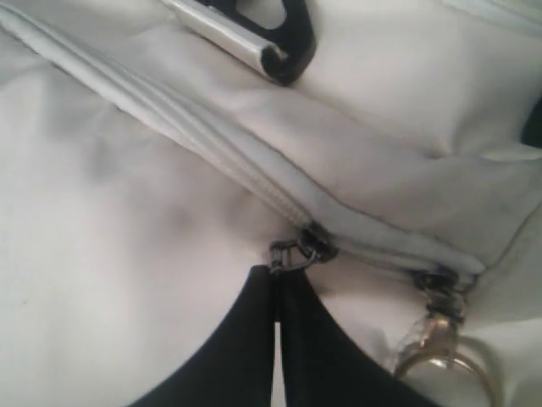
Camera-to-spot at pixel (x=265, y=331) range (centimetres)?
About 8.3 cm.
Work out how far the spot at pixel (x=356, y=182) is from the camera's viewpoint. Answer in centimetres.
About 11.7 cm.
Estimate how far from the lens the spot at pixel (x=440, y=145) is. Answer in centimetres.
About 12.0 cm.
From this vantage point, how far off is the spot at pixel (x=438, y=360) (centimetres)?
About 11.4 cm.
Of the two, the spot at pixel (x=383, y=225) and the spot at pixel (x=306, y=302), which one is farther back?
The spot at pixel (x=383, y=225).
What's the depth to the spot at pixel (x=298, y=284) (centimetres)?
About 10.2 cm.
